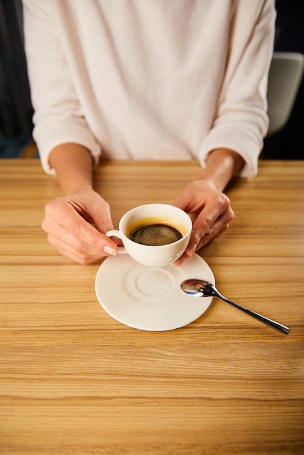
Could you tell me how far apart the metal teaspoon at (x=212, y=291) and the white saucer at (x=151, y=293) really are? It comes to 7.3 centimeters.
Find the distance between the white saucer and the camera. Roughly 44.9 centimeters.
camera to the metal teaspoon distance pls Depth: 44.9 centimeters.
Could you estimate how far point (x=178, y=24) is from the camera? Approximately 66.1 centimeters.
